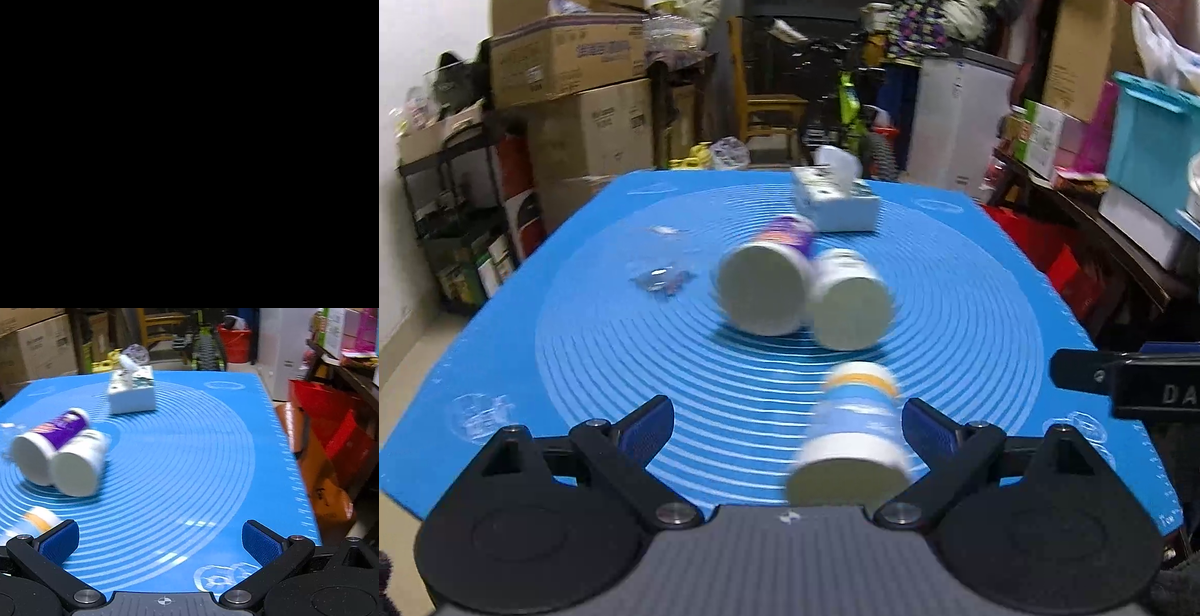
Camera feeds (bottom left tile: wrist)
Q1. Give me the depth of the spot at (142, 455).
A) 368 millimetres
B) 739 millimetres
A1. A) 368 millimetres

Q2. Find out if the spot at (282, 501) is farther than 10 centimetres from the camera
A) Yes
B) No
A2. A) Yes

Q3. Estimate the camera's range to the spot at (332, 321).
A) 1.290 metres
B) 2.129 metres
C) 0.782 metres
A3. C) 0.782 metres

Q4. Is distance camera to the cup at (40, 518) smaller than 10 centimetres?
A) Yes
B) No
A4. B) No

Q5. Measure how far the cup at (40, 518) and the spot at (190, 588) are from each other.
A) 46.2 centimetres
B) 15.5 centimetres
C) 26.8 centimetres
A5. B) 15.5 centimetres

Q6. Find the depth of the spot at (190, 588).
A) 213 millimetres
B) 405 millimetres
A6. A) 213 millimetres

